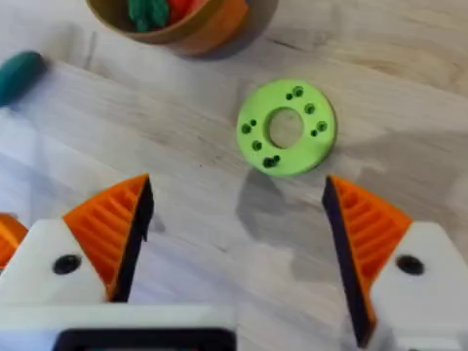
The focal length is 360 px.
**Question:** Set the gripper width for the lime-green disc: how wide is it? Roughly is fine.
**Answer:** 9 cm

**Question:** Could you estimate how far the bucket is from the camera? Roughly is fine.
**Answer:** 29 cm

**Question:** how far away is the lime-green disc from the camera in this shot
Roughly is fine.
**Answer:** 33 cm

